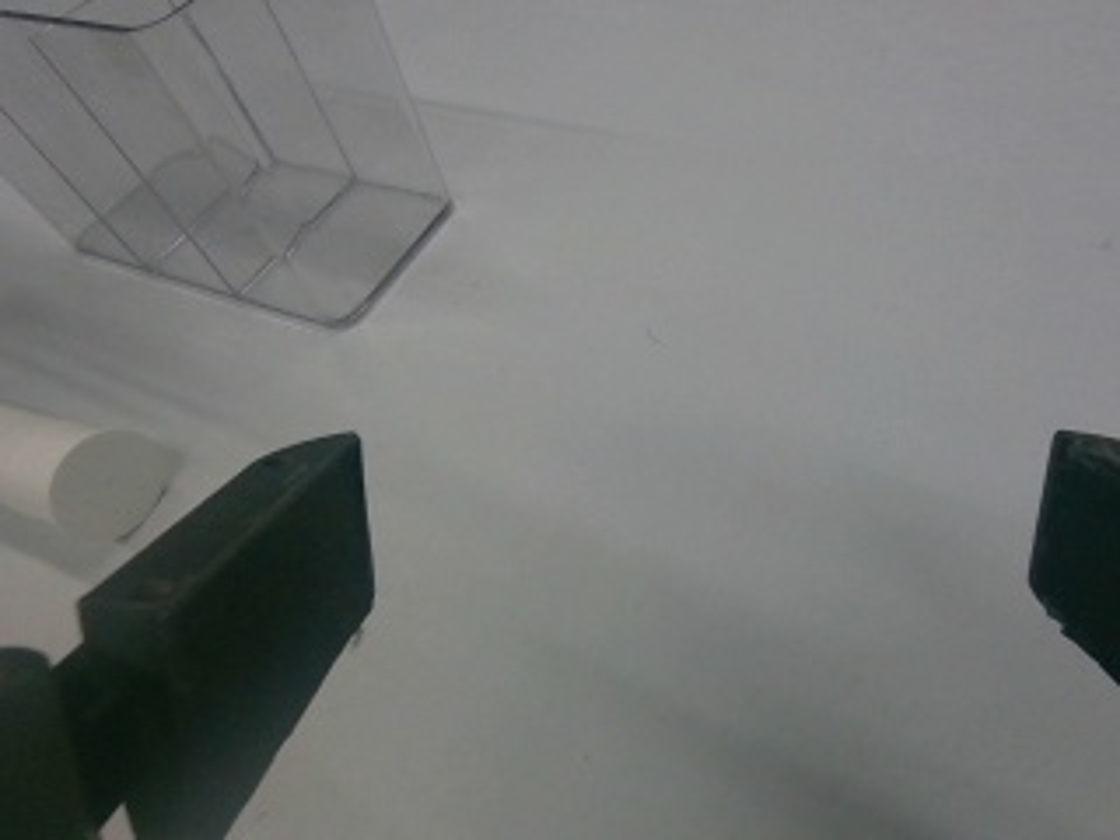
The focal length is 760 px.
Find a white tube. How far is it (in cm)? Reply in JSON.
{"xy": [82, 477], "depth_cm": 16.9}
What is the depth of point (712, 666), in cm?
14.5
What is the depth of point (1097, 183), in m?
0.20
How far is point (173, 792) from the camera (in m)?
0.06
